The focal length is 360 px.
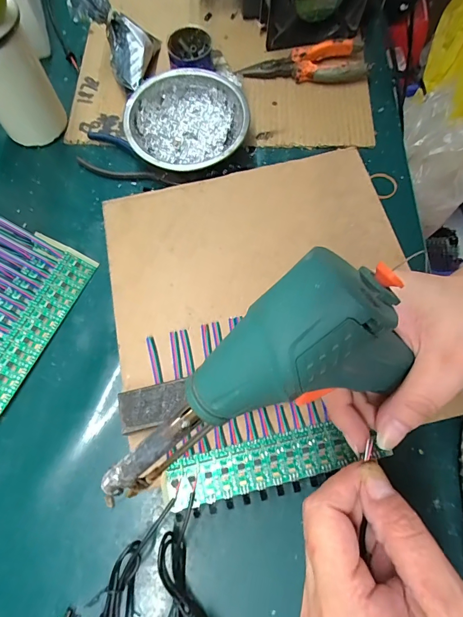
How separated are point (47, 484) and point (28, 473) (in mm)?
19

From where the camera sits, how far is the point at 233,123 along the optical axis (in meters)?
0.394

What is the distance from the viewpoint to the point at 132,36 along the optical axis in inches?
15.88

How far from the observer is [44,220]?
378mm

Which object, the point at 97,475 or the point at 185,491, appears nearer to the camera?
the point at 185,491

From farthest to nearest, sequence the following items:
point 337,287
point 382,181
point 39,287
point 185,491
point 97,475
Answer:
point 382,181 → point 39,287 → point 97,475 → point 185,491 → point 337,287

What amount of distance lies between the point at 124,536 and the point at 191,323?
0.172 metres

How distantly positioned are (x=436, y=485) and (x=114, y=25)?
1.813 feet

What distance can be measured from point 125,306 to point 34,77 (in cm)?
25.7

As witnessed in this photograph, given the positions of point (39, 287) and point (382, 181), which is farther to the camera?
point (382, 181)

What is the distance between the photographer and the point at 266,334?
14.1 centimetres

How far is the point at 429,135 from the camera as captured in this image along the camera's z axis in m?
0.585

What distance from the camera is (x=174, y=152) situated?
0.395 m

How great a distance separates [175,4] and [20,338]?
0.467 m

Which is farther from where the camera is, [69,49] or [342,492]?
[69,49]

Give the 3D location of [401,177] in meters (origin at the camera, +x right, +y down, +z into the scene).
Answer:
(0.186, -0.143, 0.394)

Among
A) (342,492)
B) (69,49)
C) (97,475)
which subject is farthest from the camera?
(69,49)

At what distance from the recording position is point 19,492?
286 millimetres

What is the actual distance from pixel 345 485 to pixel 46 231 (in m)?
0.360

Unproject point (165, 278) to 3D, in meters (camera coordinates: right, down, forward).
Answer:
(-0.058, -0.026, 0.313)

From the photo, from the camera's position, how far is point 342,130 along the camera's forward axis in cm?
41.1

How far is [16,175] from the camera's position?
15.66 inches

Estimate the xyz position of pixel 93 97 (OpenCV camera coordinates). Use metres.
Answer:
(-0.165, -0.252, 0.428)
